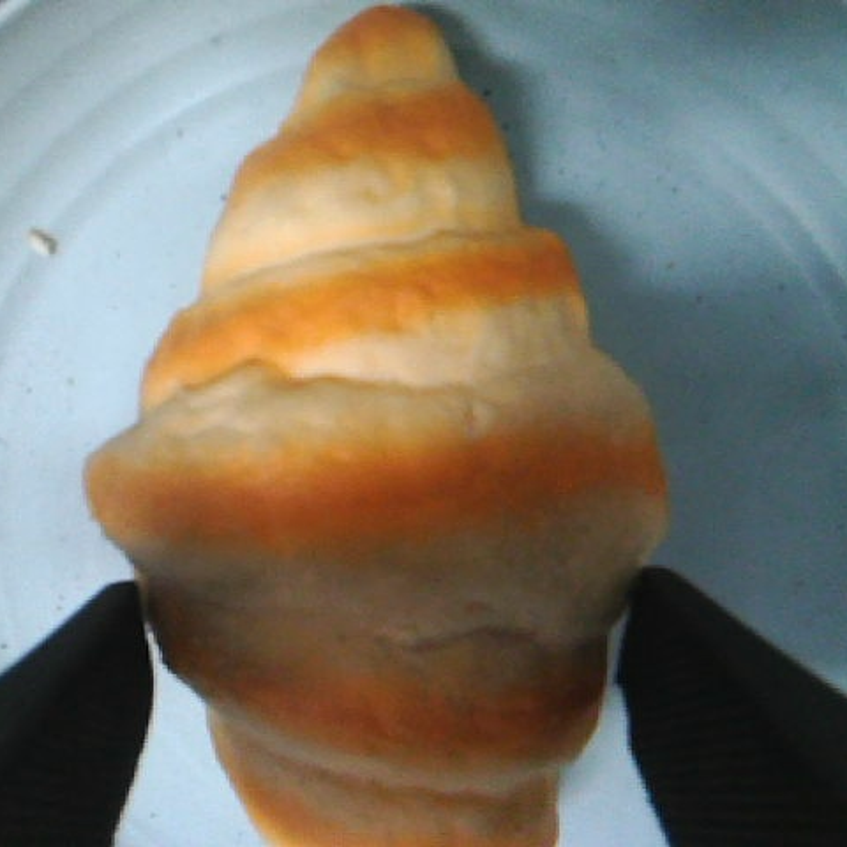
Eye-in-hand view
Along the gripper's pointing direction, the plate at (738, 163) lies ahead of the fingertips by 4.7 cm.
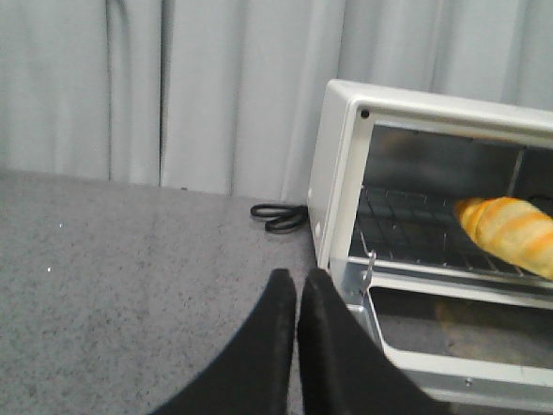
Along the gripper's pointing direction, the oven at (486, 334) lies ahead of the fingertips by 25.5 cm.
